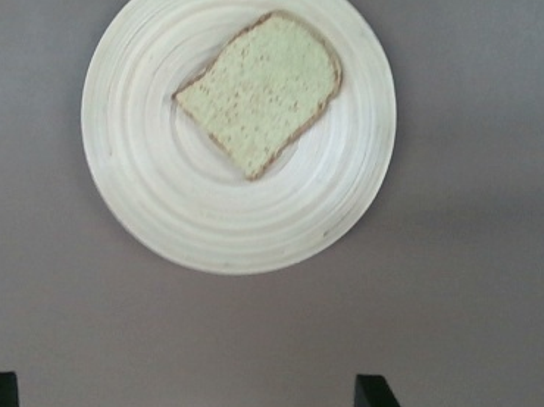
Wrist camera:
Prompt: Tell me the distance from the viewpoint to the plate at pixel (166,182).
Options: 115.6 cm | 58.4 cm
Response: 58.4 cm

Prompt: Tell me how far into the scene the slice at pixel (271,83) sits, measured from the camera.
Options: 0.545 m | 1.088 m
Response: 0.545 m

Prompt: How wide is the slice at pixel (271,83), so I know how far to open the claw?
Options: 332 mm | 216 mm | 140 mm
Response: 140 mm

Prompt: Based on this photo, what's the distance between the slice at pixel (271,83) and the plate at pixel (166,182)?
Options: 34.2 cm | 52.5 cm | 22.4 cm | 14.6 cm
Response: 14.6 cm

